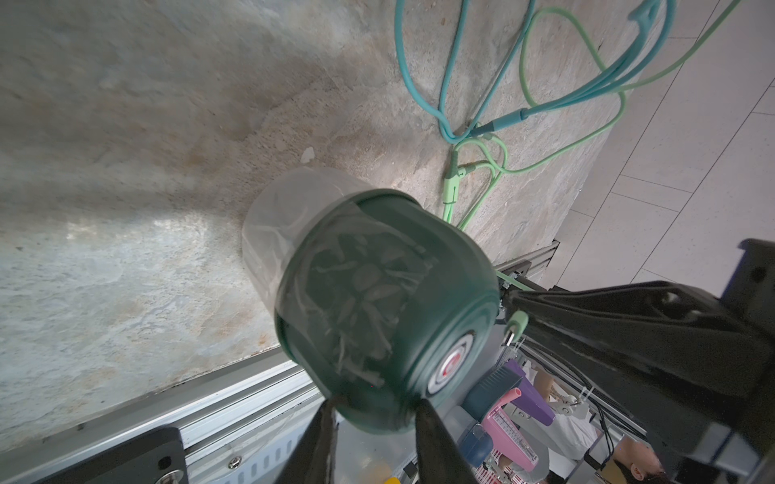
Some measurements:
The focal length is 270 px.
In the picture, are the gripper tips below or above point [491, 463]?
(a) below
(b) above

(b)

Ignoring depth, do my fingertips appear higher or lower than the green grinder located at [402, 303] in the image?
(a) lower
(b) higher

(a)

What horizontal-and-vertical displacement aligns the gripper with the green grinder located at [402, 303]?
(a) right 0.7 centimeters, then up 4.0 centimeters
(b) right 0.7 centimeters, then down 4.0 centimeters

(a)

